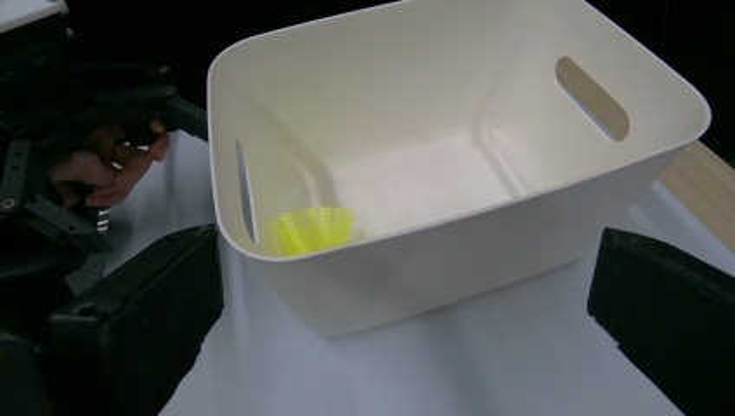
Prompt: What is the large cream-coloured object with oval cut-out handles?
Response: A plastic storage bin

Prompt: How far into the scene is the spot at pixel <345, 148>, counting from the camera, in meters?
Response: 0.364 meters

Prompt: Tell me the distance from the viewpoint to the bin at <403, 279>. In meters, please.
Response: 0.211 meters

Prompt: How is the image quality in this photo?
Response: The photo is a little soft and grainy, but the main objects are clear enough to make out.

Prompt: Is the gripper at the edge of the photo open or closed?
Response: The gripper is open, with its two black jaws wide apart.

